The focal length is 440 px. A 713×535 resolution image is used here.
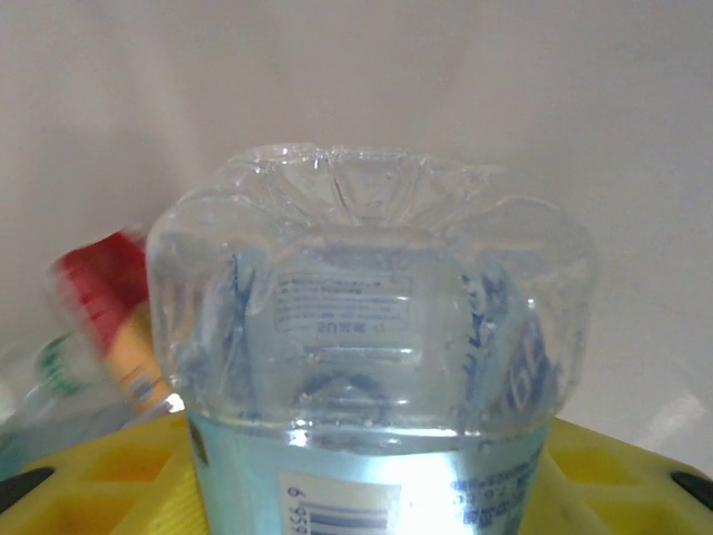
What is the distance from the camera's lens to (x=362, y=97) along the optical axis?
21.2cm

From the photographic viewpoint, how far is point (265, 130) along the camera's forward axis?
0.235 meters

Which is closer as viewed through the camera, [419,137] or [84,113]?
[419,137]

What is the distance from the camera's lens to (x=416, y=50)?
199 mm

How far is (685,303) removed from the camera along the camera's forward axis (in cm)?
17.8

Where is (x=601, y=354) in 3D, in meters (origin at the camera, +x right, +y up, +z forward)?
(0.110, -0.039, 0.193)

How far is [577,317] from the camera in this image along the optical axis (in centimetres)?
19.2

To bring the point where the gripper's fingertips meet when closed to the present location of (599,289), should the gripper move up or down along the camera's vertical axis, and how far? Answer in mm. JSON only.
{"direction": "up", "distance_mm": 24}

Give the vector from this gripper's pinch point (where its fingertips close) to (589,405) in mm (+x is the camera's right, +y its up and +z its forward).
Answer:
(107, -29, 105)

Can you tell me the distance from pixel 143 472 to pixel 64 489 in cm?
1.4

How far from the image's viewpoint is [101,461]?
6.7 centimetres

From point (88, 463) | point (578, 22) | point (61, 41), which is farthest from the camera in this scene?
point (61, 41)

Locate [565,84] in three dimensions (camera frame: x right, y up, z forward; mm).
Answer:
(87, 76, 179)

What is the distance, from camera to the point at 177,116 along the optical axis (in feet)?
0.837

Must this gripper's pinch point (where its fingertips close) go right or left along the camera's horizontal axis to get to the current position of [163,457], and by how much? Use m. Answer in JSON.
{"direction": "left", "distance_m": 0.033}

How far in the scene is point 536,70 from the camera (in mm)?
182

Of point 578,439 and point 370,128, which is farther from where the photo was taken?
point 370,128

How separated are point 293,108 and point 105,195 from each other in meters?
0.152

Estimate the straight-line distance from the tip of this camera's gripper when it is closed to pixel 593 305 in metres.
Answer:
0.142

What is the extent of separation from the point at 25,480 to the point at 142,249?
0.198 meters

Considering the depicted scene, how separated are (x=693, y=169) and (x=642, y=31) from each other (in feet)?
0.186

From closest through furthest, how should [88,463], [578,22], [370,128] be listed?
[88,463]
[578,22]
[370,128]

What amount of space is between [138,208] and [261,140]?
10.3 centimetres

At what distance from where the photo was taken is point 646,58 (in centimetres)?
16.7

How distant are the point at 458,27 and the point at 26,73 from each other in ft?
0.954

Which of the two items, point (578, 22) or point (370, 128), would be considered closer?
point (578, 22)

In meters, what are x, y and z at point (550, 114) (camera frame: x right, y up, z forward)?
(0.083, 0.065, 0.183)
